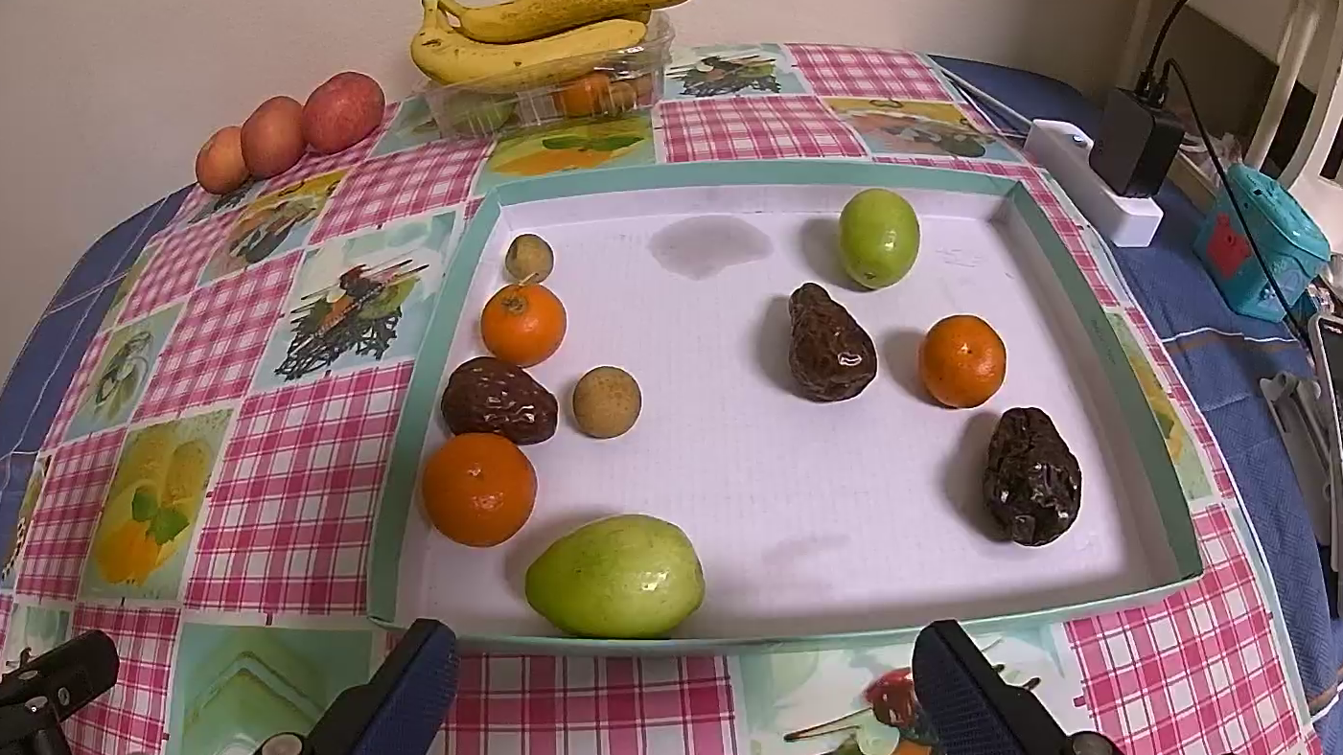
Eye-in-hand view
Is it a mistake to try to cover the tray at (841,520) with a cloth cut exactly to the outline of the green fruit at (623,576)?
yes
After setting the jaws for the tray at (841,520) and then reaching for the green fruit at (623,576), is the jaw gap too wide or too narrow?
too wide
